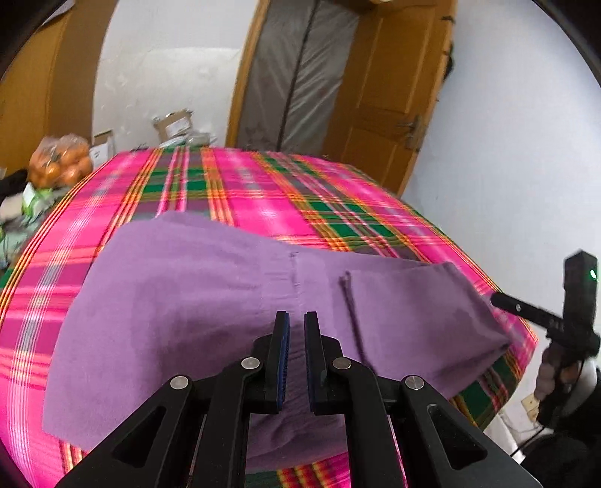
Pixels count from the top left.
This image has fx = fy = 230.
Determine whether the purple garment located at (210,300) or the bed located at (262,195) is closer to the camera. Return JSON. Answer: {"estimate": "purple garment"}
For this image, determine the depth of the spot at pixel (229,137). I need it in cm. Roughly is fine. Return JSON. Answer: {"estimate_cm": 130}
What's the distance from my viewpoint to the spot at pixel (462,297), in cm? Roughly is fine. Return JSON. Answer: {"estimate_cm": 23}
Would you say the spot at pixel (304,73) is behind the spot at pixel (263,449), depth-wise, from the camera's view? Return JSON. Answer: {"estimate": true}
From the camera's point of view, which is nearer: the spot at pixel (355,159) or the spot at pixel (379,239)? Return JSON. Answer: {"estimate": "spot at pixel (379,239)"}
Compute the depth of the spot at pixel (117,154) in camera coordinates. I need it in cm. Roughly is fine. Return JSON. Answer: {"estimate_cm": 45}
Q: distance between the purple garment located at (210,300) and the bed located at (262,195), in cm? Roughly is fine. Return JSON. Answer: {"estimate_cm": 25}
